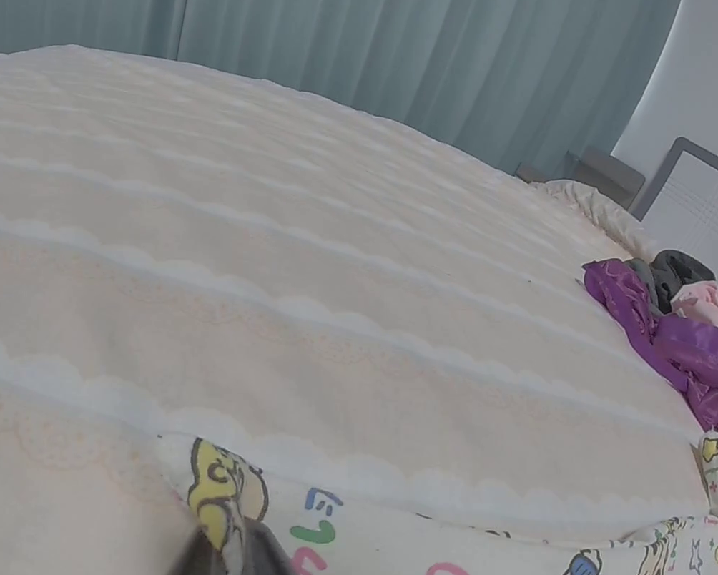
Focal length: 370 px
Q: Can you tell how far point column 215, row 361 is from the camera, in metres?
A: ~0.13 metres.
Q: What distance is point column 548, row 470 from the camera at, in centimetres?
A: ~16 centimetres.
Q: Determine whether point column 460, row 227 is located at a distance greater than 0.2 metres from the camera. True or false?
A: True.
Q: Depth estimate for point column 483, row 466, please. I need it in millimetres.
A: ~146 millimetres.
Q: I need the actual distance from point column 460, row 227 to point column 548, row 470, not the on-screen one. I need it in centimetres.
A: ~28 centimetres.
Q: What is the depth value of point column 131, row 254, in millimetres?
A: ~151 millimetres.
